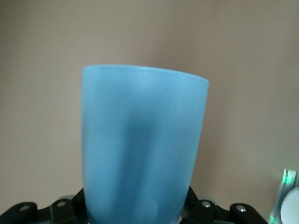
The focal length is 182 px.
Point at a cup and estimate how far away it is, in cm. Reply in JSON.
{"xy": [144, 144], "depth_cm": 8.8}
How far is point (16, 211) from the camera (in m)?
0.100
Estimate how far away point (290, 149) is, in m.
0.548
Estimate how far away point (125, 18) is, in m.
0.437
